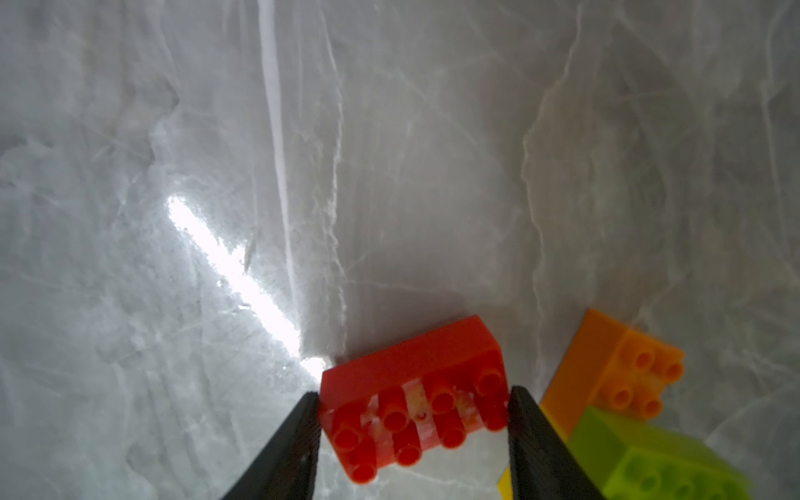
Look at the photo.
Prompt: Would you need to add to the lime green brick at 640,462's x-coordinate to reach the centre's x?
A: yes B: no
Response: B

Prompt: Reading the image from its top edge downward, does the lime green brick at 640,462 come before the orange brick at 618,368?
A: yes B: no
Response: B

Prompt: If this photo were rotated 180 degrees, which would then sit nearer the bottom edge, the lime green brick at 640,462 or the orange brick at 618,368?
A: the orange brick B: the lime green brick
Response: A

